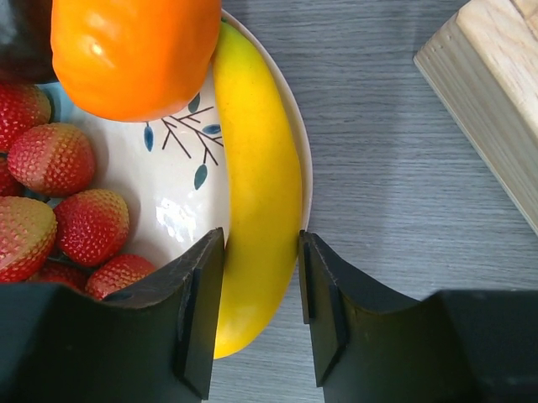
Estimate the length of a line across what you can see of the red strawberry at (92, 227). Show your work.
Real size: about 3.7 cm
Edge pixels: (90, 190), (95, 265)
Size in the image = sqrt((95 - 90)^2 + (265 - 190)^2) = 75 px
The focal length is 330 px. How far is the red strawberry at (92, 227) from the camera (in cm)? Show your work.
Distance from the camera = focal length * real size / size in the image = 330 * 3.7 / 75 = 16.3 cm
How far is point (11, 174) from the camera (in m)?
0.157
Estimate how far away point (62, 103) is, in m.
0.180
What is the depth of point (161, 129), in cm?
17.5
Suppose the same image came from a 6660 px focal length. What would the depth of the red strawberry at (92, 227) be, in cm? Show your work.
Distance from the camera = focal length * real size / size in the image = 6660 * 3.7 / 75 = 328.6 cm
